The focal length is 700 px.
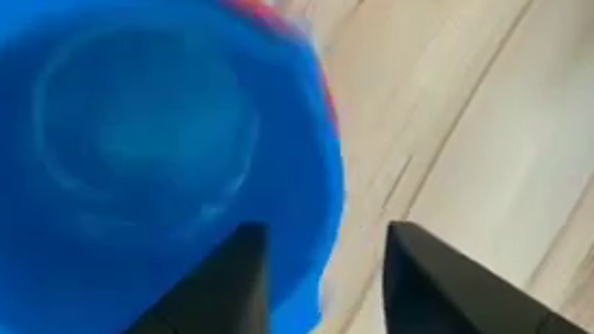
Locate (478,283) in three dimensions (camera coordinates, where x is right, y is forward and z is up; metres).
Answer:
(0.021, 0.084, -0.014)

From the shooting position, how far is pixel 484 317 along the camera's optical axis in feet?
0.246

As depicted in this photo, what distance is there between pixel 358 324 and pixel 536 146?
0.084 meters

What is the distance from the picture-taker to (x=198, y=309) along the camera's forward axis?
0.075 metres

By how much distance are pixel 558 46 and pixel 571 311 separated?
0.105 m

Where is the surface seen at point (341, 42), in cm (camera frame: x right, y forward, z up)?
(1.3, 20.2, 3.6)

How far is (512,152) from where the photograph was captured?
0.775ft

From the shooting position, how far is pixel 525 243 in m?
0.252

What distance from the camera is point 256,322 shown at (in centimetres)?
8.1

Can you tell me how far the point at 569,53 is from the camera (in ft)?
0.752

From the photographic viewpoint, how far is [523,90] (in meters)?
0.229

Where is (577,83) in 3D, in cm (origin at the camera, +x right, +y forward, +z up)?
(9.2, 23.5, 2.8)

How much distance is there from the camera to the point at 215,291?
80 mm

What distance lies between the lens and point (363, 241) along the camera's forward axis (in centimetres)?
22.9
